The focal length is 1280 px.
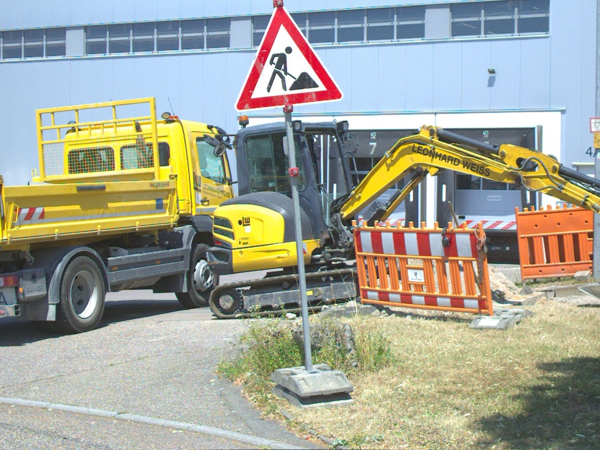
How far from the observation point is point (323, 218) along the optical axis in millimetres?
16385

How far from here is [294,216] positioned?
52.9 ft

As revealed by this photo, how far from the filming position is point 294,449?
8356 millimetres

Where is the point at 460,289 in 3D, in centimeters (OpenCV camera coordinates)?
(190, 76, 1526)

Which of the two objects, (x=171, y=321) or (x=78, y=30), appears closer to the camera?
(x=171, y=321)

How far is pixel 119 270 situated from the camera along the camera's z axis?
54.2 feet

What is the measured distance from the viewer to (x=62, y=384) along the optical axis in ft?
39.2

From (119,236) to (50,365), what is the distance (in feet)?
15.2

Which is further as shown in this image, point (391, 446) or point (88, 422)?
point (88, 422)

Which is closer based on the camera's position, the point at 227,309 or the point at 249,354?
the point at 249,354

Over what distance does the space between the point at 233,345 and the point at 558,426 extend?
19.5 feet

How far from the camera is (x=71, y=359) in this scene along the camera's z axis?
1349 centimetres

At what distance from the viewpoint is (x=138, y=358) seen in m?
13.0

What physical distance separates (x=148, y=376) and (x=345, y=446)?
4.33 m

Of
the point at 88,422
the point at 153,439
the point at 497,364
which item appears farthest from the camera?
the point at 497,364

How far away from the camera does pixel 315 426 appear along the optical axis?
886 cm

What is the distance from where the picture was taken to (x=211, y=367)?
12.2 m

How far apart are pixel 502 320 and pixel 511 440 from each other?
561cm

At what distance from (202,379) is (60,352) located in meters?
3.14

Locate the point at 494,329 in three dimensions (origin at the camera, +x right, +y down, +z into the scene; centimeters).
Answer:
(201, 107, 1327)

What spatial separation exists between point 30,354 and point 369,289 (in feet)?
13.7

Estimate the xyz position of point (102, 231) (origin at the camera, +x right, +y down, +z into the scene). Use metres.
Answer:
(-2.48, 0.08, 16.07)

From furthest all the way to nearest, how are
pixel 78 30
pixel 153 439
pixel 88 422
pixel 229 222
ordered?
1. pixel 78 30
2. pixel 229 222
3. pixel 88 422
4. pixel 153 439
